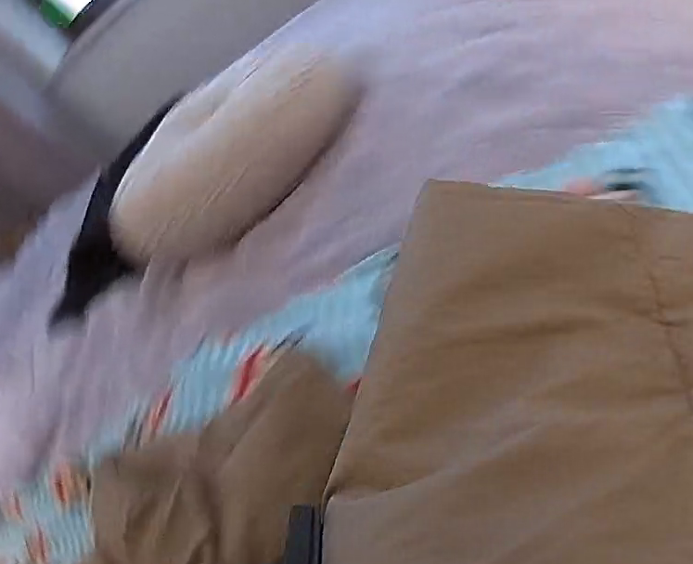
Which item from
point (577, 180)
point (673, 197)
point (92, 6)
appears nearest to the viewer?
point (673, 197)

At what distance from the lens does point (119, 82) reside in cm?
171.4

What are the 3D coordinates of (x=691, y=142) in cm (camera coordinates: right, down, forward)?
(22.8, -10.2, 32.4)

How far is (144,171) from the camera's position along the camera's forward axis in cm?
70.7

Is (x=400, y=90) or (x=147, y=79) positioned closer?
(x=400, y=90)

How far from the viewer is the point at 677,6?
419mm

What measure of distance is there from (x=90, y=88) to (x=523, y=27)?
160.8cm

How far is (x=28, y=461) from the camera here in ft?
2.355

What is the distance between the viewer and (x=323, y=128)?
2.007 feet

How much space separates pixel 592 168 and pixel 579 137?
42 mm

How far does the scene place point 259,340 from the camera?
49.7 cm

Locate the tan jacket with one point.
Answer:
[618, 452]

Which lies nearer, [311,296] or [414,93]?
[311,296]

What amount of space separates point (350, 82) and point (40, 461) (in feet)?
2.132

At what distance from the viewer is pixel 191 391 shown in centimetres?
49.9

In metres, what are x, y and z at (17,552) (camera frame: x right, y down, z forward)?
(-0.402, 0.312, 0.549)

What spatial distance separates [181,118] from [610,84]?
1.894 ft

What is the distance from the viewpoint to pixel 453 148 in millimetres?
492
